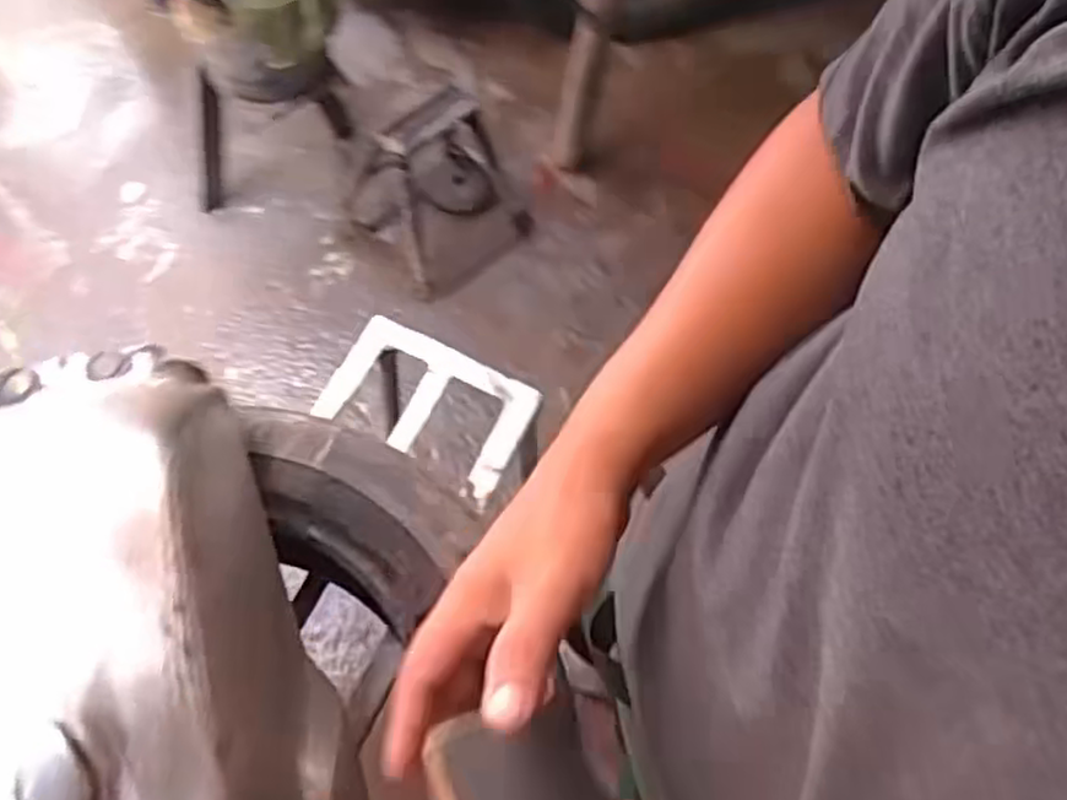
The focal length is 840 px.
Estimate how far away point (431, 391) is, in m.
0.890
